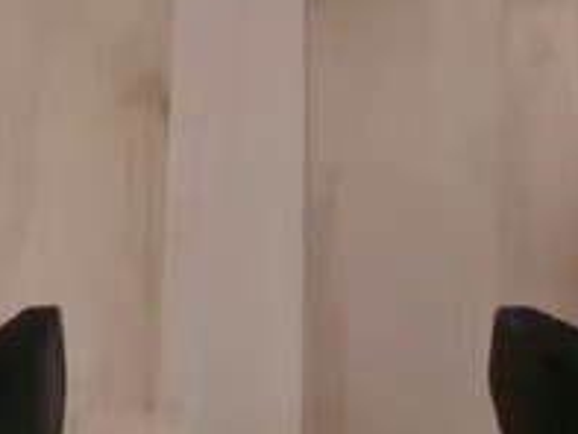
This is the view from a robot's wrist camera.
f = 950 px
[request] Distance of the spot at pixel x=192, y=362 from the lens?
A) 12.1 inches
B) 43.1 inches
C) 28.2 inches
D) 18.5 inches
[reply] A
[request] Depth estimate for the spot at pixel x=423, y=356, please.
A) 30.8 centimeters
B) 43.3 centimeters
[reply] A
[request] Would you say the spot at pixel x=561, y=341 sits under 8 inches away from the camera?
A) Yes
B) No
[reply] A
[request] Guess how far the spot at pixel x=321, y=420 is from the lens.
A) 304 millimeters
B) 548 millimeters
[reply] A
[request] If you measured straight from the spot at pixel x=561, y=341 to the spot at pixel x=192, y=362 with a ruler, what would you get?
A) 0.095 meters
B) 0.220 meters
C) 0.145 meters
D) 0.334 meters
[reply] B
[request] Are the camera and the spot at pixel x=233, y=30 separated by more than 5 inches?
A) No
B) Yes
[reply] B
